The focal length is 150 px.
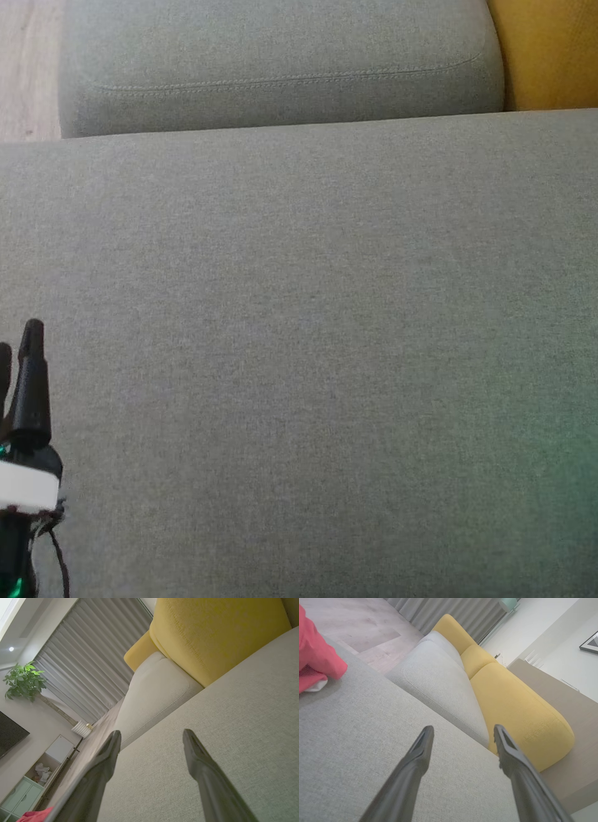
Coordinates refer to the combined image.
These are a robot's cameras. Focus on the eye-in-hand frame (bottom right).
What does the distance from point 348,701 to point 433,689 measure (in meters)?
0.41

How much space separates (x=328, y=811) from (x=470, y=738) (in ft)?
1.35

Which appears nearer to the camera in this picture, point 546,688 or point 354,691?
point 354,691

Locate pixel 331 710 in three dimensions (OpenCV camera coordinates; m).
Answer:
(-0.172, 0.002, 0.235)

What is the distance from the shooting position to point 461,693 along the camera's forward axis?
2.785 feet

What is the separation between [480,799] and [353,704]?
306 millimetres

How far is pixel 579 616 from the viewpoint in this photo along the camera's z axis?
60.44 inches

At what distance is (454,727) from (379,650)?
126.1cm

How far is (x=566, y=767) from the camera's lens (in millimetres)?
736

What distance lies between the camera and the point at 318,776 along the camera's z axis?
0.17 metres

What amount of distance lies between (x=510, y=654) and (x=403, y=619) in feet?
7.56

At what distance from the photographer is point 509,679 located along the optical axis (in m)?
1.13

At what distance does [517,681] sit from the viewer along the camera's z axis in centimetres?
107.1

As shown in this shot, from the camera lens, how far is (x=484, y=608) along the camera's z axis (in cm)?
336.5

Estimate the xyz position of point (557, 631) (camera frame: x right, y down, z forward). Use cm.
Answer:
(125.7, -91.0, 164.6)

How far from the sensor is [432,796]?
0.24m

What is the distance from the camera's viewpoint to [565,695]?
0.99m

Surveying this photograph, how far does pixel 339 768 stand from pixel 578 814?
1.07 metres

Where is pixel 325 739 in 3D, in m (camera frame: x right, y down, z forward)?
(-0.155, 0.038, 0.201)

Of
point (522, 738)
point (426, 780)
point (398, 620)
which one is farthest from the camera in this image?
point (398, 620)

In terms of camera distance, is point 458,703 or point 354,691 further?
point 458,703

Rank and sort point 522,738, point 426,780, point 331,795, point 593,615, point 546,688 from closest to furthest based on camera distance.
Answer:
point 331,795
point 426,780
point 522,738
point 546,688
point 593,615

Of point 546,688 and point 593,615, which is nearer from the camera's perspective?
point 546,688
